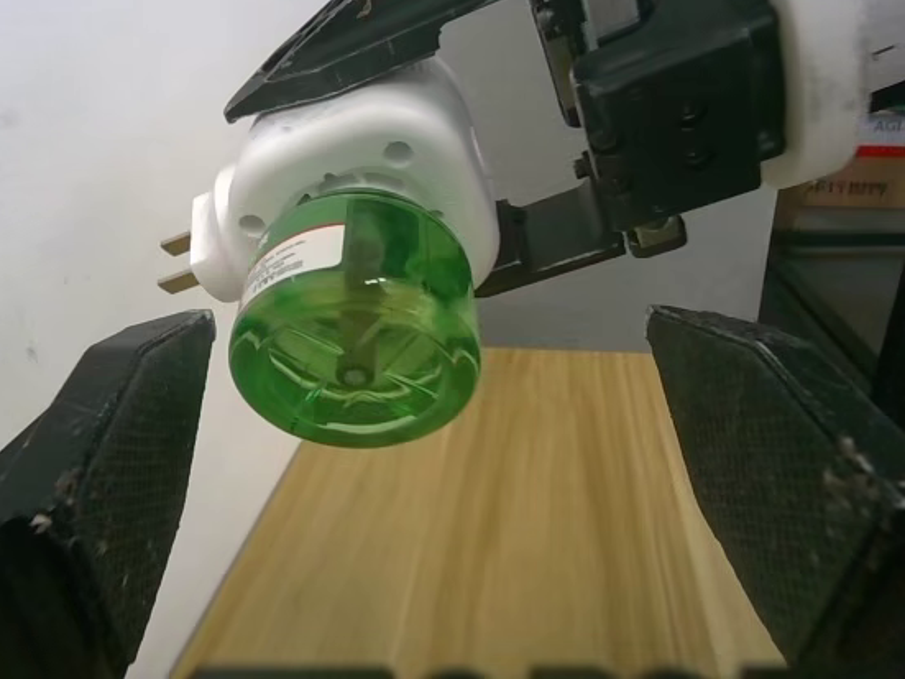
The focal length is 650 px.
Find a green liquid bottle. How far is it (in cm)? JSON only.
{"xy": [355, 329], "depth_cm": 10.2}
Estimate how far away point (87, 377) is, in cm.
7.3
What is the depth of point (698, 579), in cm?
31.6
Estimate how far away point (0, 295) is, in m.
0.218
